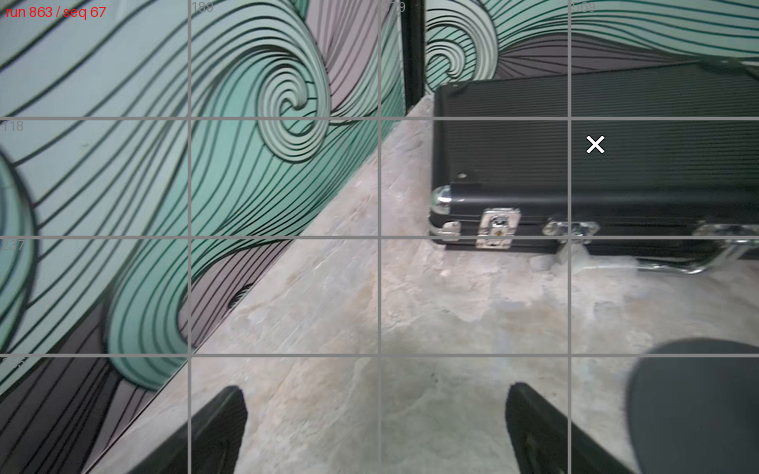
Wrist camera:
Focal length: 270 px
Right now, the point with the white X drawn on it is 25.6 centimeters from the gripper tips.
